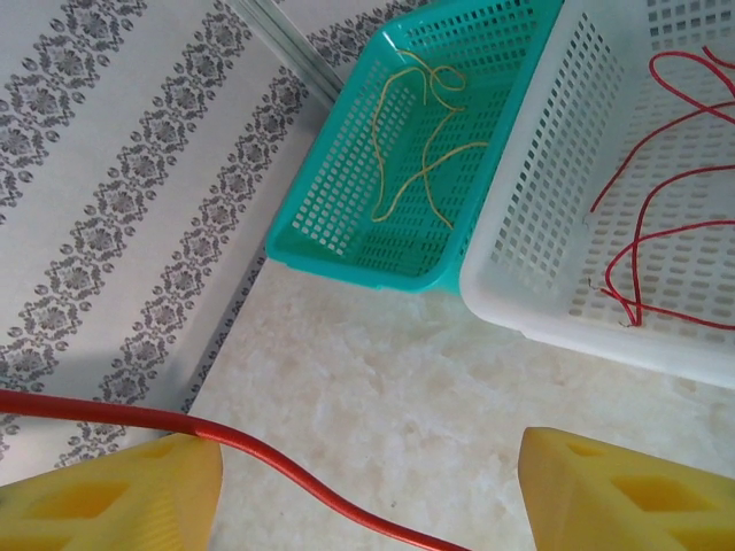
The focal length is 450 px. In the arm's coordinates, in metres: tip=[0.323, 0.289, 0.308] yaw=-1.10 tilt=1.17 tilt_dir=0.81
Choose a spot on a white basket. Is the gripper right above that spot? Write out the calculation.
White basket: pixel (540, 255)
Spot straight below the gripper: (648, 541)
Gap right in the picture: about -0.009 m
Gap up in the picture: about 0.205 m
Picture right, in the arm's axes = (cos(yaw), sin(yaw)) = (cos(-1.10), sin(-1.10)) = (0.454, -0.891)
Picture up, in the arm's axes = (-sin(yaw), cos(yaw)) = (0.891, 0.454)
Move = gap right * picture right + gap up * picture up = -0.009 * (0.454, -0.891) + 0.205 * (0.891, 0.454) = (0.179, 0.101) m
New position = tip + move = (0.323, 0.289) + (0.179, 0.101) = (0.502, 0.390) m
Length of the move = sqrt(0.179^2 + 0.101^2) = 0.206 m
Lined up (within 0.02 m)? 0.206 >= 0.02, so no
